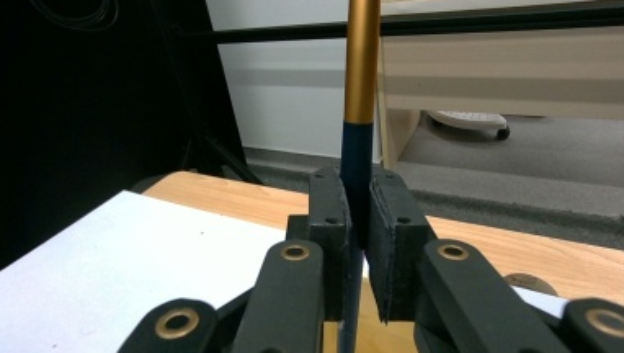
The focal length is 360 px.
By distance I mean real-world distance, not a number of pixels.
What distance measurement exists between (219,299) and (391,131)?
1.264 m

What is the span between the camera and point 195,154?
1.529m

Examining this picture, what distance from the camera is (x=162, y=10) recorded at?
4.037 feet

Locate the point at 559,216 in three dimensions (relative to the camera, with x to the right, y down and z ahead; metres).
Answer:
(0.841, 0.136, 1.176)

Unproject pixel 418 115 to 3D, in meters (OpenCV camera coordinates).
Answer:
(0.579, -0.331, 1.899)

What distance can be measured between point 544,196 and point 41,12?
170.1cm

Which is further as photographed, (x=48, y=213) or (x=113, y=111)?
(x=113, y=111)

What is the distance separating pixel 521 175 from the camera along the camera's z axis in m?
1.396

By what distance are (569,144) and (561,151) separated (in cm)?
8.1

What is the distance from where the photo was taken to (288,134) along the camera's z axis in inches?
65.41

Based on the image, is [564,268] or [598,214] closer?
[564,268]

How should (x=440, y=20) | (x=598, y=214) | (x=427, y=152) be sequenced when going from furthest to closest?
(x=427, y=152), (x=598, y=214), (x=440, y=20)

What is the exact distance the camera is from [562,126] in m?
1.662

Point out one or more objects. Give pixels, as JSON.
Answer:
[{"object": "stick", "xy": [363, 53]}]

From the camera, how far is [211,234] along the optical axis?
0.423 meters

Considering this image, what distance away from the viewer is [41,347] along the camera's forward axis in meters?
0.324

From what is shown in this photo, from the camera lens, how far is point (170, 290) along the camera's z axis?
35.7 centimetres

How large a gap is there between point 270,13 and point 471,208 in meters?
1.031
